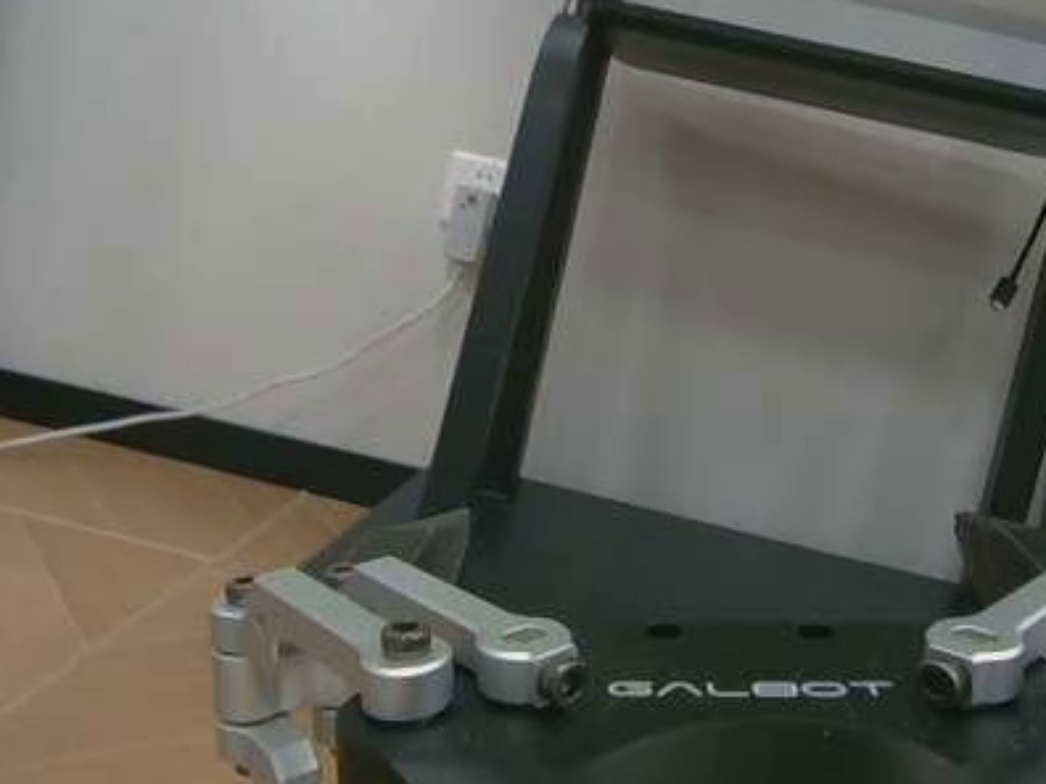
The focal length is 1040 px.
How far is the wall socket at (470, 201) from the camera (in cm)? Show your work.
True span ~ 12.5 cm
Opposite edges: (458, 262), (479, 156)
Apparent span = sqrt((479 - 458)**2 + (262 - 156)**2) = 108 px
Distance from the camera = focal length * true span / apparent span = 1040 * 12.5 / 108 = 120.4 cm
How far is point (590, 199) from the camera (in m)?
1.185
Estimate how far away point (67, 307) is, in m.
1.232
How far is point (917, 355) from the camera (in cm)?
118.0
